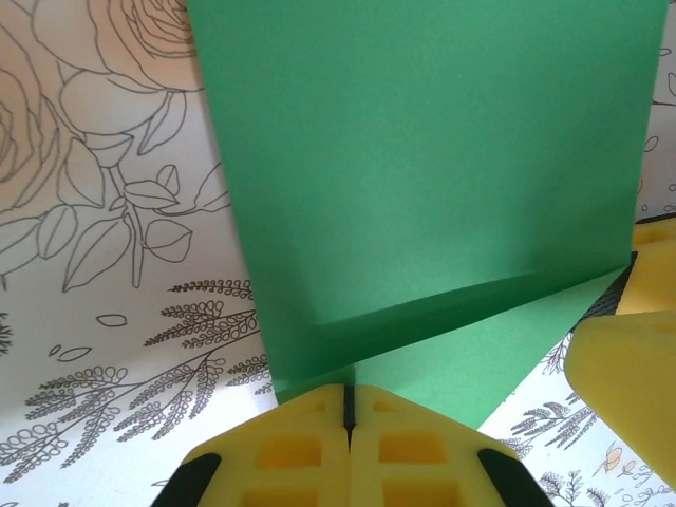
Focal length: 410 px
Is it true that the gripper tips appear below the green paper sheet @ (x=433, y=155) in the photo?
Yes.

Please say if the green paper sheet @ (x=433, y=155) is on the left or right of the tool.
The green paper sheet @ (x=433, y=155)? right.

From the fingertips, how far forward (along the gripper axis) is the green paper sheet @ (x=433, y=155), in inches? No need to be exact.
1 in ahead.

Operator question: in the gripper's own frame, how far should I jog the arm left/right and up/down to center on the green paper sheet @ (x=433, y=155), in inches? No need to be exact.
Shift 1 in right and 2 in up.

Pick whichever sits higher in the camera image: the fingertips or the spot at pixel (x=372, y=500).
The fingertips are higher in the camera image.

